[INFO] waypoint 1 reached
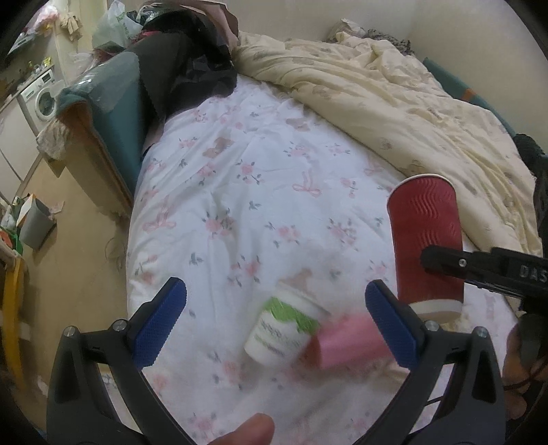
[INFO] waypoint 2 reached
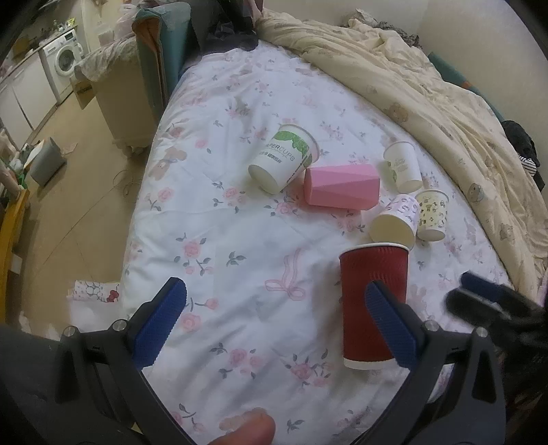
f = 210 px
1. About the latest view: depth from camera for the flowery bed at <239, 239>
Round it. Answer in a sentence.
From the lens, the flowery bed at <239, 239> is about 10 inches away.
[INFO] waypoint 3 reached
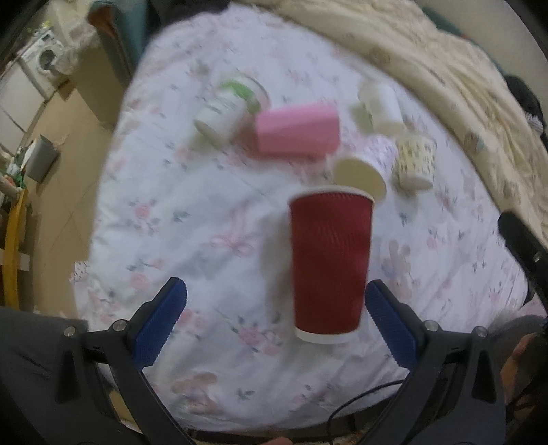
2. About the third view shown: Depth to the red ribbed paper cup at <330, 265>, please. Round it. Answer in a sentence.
The range from the camera to the red ribbed paper cup at <330, 265> is 6 inches.
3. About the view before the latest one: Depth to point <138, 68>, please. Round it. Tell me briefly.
Point <138, 68> lies at roughly 16 inches from the camera.
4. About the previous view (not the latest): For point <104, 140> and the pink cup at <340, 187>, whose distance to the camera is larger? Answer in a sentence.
Looking at point <104, 140> and the pink cup at <340, 187>, the one further back is point <104, 140>.
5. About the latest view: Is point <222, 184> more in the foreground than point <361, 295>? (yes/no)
no
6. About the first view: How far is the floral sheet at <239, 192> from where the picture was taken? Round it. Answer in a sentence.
The estimated depth of the floral sheet at <239, 192> from the camera is 13 inches.
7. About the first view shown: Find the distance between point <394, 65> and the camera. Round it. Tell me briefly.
Point <394, 65> appears at a camera distance of 25 inches.
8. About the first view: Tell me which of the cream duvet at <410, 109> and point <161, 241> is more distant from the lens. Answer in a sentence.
Of the cream duvet at <410, 109> and point <161, 241>, the more distant from the viewpoint is the cream duvet at <410, 109>.
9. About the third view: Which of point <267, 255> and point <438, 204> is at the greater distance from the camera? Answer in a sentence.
Between point <267, 255> and point <438, 204>, the more distant from the lens is point <438, 204>.
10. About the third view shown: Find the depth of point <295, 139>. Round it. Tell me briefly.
From the lens, point <295, 139> is about 9 inches away.
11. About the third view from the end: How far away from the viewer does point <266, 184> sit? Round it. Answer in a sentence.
Relative to the camera, point <266, 184> sits at a depth of 13 inches.
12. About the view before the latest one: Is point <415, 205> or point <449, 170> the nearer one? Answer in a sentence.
Between point <415, 205> and point <449, 170>, the one that comes first in depth is point <415, 205>.
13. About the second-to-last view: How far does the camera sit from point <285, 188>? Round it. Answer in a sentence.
Relative to the camera, point <285, 188> sits at a depth of 12 inches.
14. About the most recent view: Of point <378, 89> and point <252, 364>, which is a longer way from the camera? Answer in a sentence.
Between point <252, 364> and point <378, 89>, the one that lies farther from the camera is point <378, 89>.
